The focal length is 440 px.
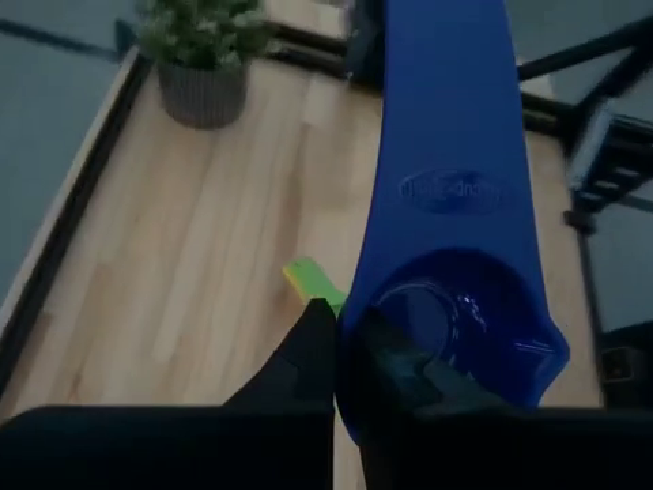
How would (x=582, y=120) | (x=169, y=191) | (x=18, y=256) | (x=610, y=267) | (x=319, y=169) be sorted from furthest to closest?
(x=18, y=256) → (x=582, y=120) → (x=610, y=267) → (x=319, y=169) → (x=169, y=191)

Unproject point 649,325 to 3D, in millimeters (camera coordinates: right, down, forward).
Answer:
(445, 112, 621)

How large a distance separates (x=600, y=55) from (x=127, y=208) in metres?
0.707

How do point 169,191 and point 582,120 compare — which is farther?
point 582,120

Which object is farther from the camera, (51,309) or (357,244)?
(357,244)

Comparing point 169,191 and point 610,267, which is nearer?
point 169,191

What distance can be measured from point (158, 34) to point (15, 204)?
1.201 meters

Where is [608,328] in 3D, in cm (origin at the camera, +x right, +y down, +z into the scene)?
(41.1, 12.2, 65.4)

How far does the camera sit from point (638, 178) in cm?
82.6

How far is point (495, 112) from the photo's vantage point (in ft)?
0.334

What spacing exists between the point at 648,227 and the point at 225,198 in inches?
28.05

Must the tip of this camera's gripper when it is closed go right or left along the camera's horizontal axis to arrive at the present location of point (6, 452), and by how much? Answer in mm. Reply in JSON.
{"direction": "left", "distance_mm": 31}

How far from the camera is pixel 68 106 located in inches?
62.31

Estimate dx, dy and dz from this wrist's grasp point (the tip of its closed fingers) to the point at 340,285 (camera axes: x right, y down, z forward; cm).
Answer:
(1.3, 3.3, 47.3)

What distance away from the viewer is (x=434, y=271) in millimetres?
108

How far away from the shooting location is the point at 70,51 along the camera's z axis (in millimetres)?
1695

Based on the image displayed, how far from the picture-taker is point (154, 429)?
0.033 meters

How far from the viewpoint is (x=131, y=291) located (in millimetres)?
511

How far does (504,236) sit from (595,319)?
0.670 metres

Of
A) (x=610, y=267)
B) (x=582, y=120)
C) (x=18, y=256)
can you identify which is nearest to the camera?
(x=610, y=267)

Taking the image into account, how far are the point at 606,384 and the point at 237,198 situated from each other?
22.08 inches

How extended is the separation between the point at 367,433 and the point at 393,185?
0.168ft

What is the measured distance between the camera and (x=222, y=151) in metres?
0.629

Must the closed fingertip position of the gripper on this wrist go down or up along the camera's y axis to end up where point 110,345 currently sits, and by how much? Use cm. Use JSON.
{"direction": "down", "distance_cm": 9.2}

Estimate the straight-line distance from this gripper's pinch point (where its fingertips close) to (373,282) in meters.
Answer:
0.019

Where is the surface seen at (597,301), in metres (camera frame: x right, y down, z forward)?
(0.407, 0.085, 0.674)

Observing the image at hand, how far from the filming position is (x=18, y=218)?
1.359 meters
